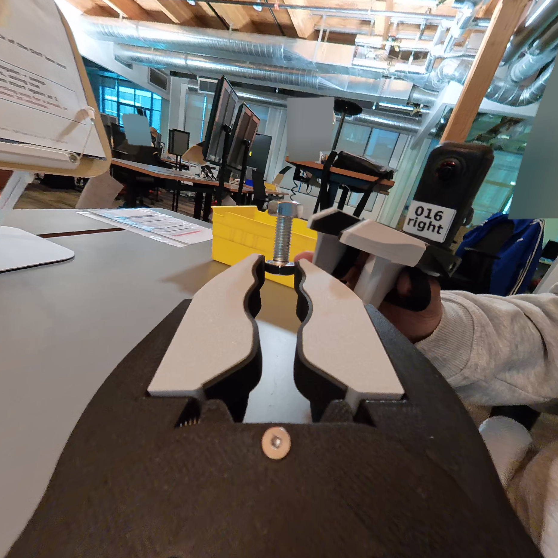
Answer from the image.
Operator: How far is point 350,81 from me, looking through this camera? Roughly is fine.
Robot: Estimated at 4227 millimeters.
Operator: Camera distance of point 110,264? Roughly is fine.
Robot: Maybe 374 millimeters.
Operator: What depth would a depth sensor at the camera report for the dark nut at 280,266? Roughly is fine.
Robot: The depth is 131 millimeters.
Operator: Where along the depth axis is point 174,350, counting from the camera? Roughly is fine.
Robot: Depth: 75 millimeters.
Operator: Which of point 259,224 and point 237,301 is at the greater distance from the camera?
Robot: Point 259,224 is deeper.
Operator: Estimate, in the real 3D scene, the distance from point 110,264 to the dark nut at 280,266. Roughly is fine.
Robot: They're about 355 millimeters apart.
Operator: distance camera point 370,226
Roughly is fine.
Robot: Around 130 millimeters.
